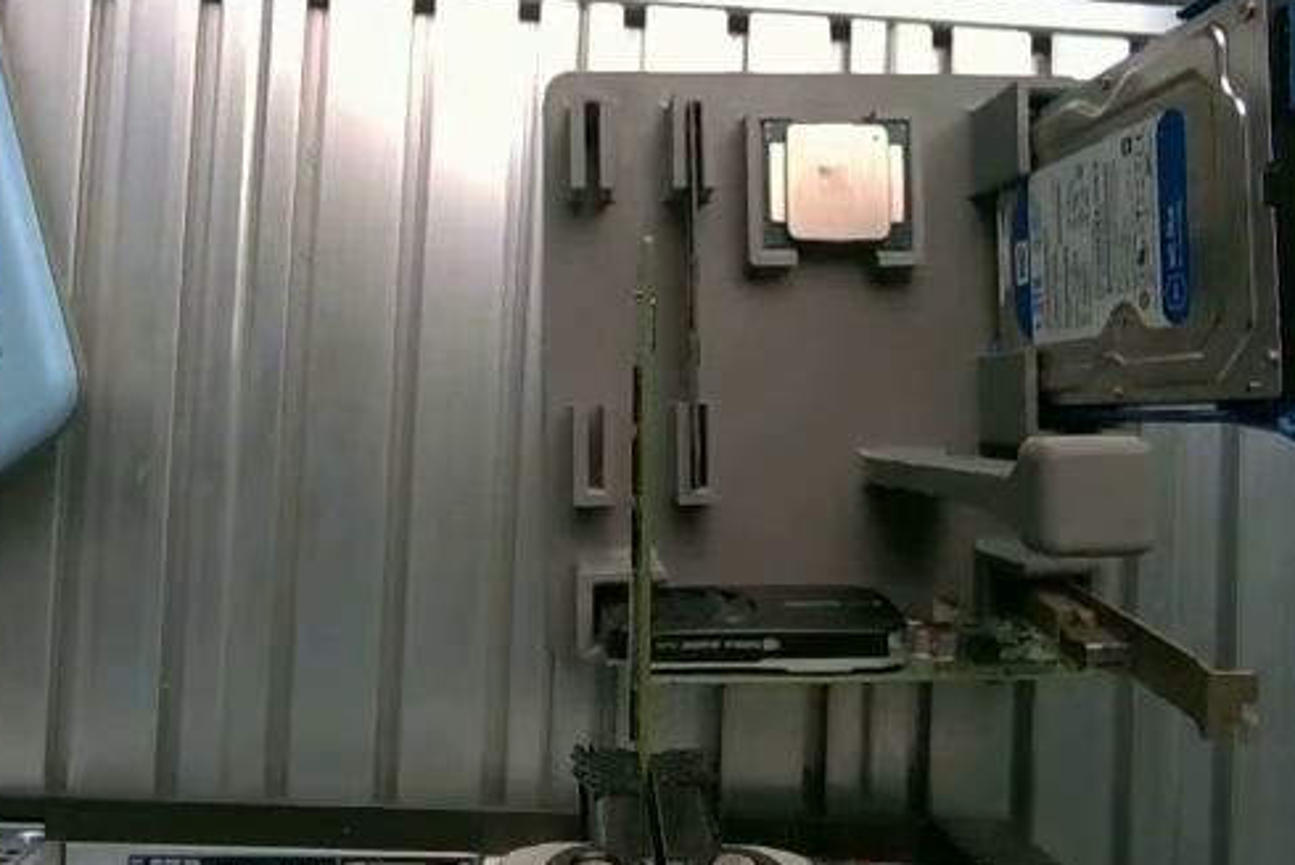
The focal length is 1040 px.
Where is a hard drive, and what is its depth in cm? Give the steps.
Position in the image: (1180, 223)
Opposite edges: (1171, 33), (1184, 406)
Size in pixels = √((1184 - 1171)² + (406 - 33)²) = 373 px
Physical size ≈ 10.1 cm
Distance from the camera = focal length × physical size / size in pixels = 1040 × 10.1 / 373 = 28.2 cm
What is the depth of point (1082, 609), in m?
0.337
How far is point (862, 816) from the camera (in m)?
0.383
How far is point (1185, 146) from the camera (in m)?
0.273
